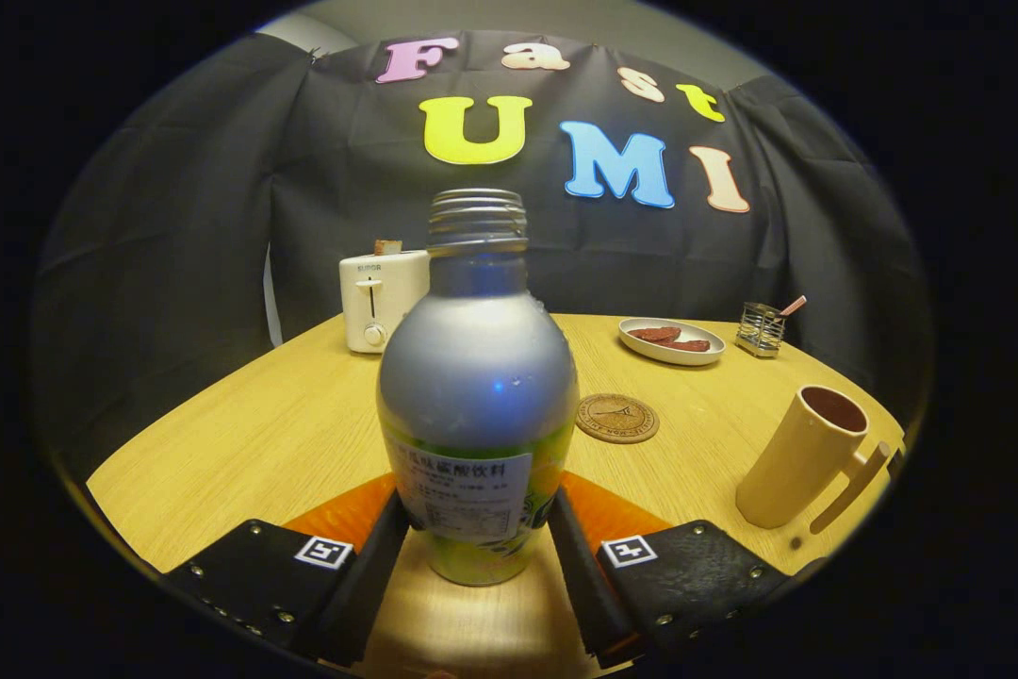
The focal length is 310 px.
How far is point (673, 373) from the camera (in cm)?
35.4
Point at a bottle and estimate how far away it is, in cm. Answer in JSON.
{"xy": [477, 389], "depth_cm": 7.3}
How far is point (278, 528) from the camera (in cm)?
6.8
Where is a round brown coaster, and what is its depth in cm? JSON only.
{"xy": [615, 418], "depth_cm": 25.4}
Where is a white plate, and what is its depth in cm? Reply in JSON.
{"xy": [657, 352], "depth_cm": 38.8}
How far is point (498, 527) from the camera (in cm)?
9.1
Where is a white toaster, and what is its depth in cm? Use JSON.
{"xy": [385, 279], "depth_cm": 36.9}
